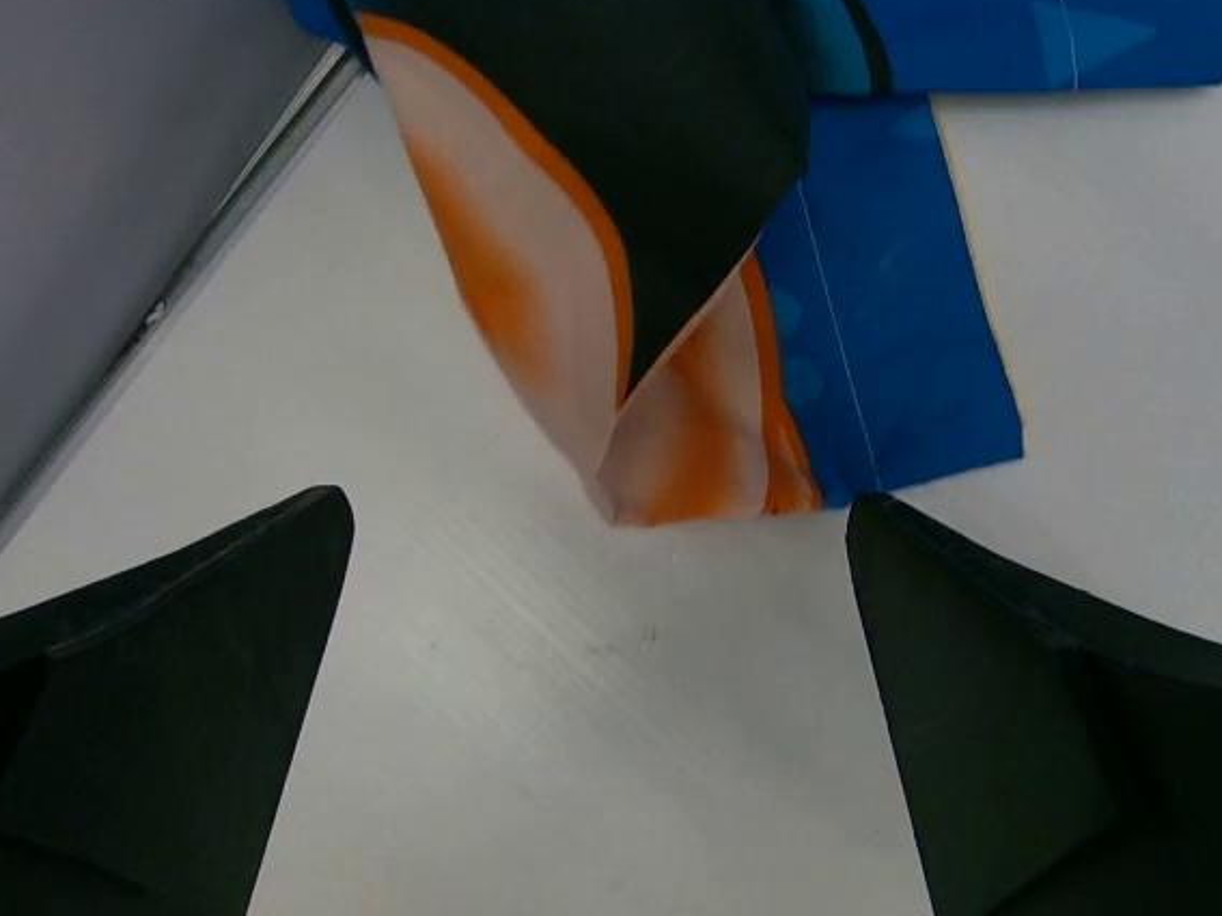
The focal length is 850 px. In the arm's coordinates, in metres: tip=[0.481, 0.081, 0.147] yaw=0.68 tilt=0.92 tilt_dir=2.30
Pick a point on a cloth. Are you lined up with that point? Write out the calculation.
Cloth: pixel (660, 85)
Going straight down, the gripper lands at: (639, 481)
Error right in the picture ≈ 0.010 m
Error up in the picture ≈ 0.084 m
Picture right, in the arm's axes = (cos(yaw), sin(yaw)) = (cos(0.68), sin(0.68)) = (0.778, 0.629)
Picture up, in the arm's axes = (-sin(yaw), cos(yaw)) = (-0.629, 0.778)
Move = error right × picture right + error up × picture up = 0.010 × (0.778, 0.629) + 0.084 × (-0.629, 0.778) = (-0.045, 0.072) m
New position = tip + move = (0.481, 0.081) + (-0.045, 0.072) = (0.436, 0.153) m
Distance to move = √((-0.045)² + 0.072²) = 0.085 m
Lined up (within 0.02 m)? 0.085 ≥ 0.02, so no
